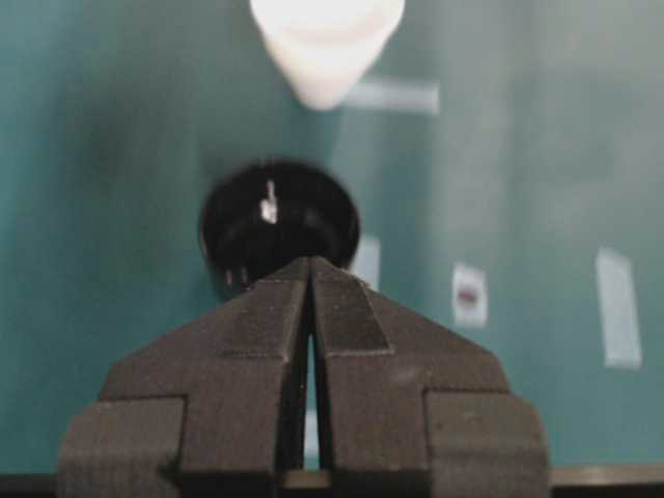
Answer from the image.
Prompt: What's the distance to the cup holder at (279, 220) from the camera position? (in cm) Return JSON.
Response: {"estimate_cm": 35.3}

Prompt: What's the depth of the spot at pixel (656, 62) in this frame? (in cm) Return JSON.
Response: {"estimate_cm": 42.2}

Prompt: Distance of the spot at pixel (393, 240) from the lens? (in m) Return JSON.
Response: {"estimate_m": 0.363}

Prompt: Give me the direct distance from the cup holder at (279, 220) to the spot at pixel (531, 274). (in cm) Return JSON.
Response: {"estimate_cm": 14.0}

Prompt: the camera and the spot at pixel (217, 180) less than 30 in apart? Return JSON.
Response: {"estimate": true}

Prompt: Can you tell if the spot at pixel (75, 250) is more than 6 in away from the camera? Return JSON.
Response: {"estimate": true}

